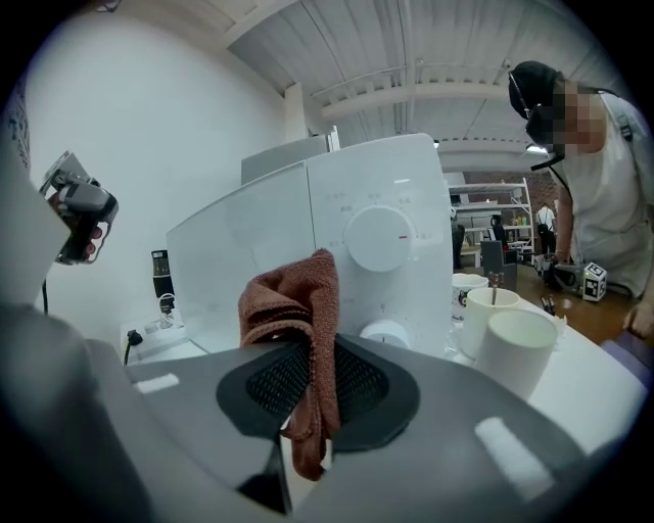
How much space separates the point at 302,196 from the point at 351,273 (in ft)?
0.233

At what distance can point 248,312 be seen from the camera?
0.309 ft

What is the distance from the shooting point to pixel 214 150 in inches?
26.69

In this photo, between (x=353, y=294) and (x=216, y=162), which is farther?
(x=216, y=162)

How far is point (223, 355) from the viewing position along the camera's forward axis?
61 millimetres

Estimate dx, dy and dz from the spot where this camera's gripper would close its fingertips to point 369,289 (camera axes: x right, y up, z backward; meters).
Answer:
(0.040, 0.030, -0.005)

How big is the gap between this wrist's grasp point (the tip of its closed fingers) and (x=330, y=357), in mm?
24

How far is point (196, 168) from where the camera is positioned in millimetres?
601

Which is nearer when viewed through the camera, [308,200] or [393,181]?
[393,181]

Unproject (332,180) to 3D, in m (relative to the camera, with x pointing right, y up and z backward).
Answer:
(0.006, 0.059, -0.109)

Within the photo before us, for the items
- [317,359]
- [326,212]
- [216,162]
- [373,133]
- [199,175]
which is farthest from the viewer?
[373,133]

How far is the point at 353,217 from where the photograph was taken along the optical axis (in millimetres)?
107

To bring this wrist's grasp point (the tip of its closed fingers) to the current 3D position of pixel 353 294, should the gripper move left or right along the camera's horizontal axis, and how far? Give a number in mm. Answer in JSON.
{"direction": "right", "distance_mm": 28}

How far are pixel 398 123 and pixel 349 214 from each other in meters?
3.075

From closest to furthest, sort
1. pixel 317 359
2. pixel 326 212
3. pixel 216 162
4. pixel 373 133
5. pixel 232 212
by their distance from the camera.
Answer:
pixel 317 359 → pixel 326 212 → pixel 232 212 → pixel 216 162 → pixel 373 133

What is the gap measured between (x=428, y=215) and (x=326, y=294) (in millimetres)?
88

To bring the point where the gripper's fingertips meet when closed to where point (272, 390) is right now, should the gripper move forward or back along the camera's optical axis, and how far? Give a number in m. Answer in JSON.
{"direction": "back", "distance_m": 0.047}

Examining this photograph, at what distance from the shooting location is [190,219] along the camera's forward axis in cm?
19.2

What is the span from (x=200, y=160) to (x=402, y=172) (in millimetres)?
1009

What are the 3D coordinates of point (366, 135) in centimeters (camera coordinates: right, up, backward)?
(73.7, 221.1, -228.8)

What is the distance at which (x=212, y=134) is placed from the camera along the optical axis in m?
0.645

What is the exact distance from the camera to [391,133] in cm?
218.9

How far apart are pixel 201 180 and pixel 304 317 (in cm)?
95.3

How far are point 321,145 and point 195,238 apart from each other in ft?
2.317

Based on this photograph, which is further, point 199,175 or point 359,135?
point 359,135

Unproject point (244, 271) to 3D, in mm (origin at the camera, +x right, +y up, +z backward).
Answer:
(-86, -13, -154)

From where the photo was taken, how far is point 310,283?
10.5 centimetres
